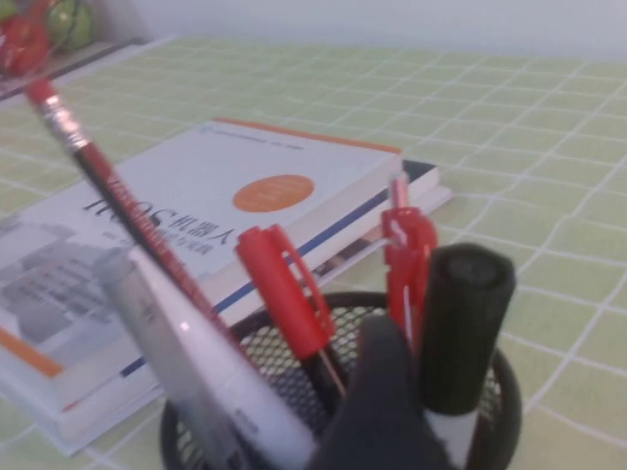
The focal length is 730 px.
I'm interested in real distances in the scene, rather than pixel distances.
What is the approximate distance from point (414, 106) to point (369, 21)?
213mm

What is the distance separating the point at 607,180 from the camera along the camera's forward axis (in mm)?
479

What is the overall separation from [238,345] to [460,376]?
8.6cm

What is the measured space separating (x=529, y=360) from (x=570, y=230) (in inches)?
4.79

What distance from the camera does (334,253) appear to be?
0.430m

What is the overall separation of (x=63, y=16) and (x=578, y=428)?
3.199ft

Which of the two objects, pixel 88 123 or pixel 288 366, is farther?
pixel 88 123

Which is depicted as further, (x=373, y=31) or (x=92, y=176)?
(x=373, y=31)

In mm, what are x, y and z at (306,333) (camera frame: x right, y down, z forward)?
(-2, 29, 214)

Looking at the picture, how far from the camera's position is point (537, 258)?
0.411 m

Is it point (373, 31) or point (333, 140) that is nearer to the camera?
point (333, 140)

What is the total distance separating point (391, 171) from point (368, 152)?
22mm

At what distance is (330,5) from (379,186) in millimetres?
446

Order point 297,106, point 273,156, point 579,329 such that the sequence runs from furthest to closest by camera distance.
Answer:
point 297,106 > point 273,156 > point 579,329

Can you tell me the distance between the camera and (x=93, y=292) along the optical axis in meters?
0.374

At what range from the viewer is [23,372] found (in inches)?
13.18

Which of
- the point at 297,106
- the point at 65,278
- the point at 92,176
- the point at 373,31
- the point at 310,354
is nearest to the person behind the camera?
the point at 92,176

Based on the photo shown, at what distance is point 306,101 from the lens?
0.702m

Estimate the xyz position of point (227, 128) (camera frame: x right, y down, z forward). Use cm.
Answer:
(-6.7, -8.3, 56.4)

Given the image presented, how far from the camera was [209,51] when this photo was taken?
0.932m

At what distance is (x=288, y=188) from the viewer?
0.450 m

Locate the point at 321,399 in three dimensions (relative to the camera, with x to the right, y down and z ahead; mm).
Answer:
(2, 48, 213)

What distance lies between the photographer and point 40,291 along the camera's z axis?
383mm
